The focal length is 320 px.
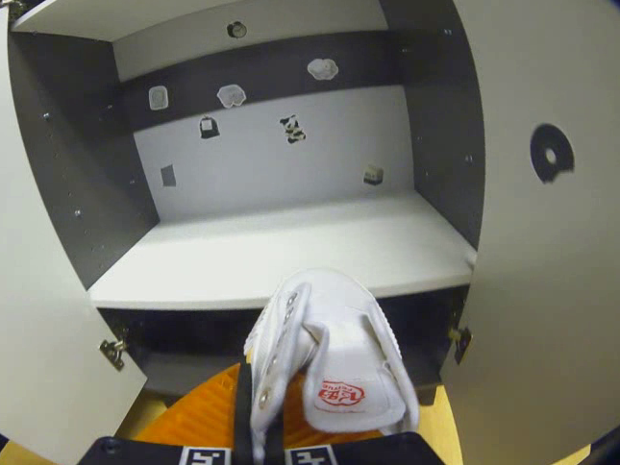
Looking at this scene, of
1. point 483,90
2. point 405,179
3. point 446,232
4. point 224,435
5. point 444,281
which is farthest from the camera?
point 405,179

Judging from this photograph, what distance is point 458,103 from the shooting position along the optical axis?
27.6cm

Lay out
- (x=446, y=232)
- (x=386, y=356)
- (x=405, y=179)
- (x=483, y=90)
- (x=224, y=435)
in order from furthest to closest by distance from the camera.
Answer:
(x=405, y=179), (x=446, y=232), (x=483, y=90), (x=386, y=356), (x=224, y=435)

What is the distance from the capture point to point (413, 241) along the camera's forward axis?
38.1cm

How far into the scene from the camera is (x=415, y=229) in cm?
41.2

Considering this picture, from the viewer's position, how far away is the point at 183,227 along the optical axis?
528 millimetres

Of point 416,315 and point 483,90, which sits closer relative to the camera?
point 483,90

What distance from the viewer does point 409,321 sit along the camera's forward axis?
0.486 meters

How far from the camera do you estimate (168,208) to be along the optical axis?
0.559m

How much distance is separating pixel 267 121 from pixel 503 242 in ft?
1.353

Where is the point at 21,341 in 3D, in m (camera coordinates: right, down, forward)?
(-0.280, 0.131, 0.186)

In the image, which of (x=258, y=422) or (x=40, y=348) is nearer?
(x=258, y=422)

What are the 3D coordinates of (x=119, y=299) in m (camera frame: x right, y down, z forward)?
(-0.229, 0.096, 0.315)

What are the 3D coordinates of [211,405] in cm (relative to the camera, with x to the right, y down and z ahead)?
(-3.2, 7.2, 9.1)

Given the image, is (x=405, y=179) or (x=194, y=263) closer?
(x=194, y=263)

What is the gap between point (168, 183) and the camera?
1.747 ft

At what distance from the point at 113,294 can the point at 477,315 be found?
1.404 ft

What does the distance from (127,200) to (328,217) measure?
13.49 inches

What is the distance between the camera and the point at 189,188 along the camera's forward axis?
54.0 centimetres

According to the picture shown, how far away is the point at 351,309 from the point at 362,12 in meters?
0.522

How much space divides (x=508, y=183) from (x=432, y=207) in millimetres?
256

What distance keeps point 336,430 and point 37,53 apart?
0.509 meters

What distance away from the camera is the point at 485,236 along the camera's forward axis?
26.1 centimetres
